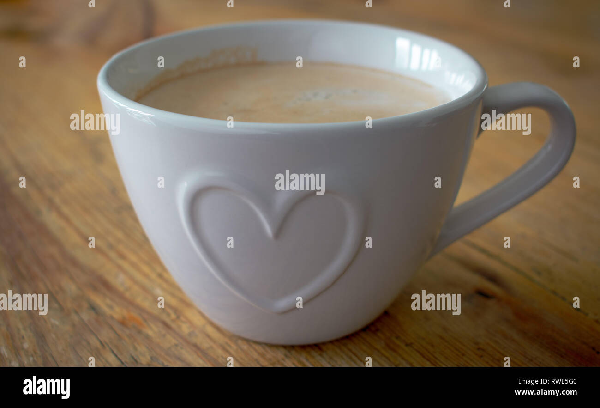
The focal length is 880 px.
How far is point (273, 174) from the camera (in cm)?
22.1
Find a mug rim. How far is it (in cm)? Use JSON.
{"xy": [285, 127], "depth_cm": 21.5}
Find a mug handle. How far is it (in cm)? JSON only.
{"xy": [527, 171], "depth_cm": 27.6}
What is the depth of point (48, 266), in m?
0.30
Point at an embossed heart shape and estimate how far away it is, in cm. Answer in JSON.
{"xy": [271, 229], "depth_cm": 23.0}
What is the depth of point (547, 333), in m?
0.27
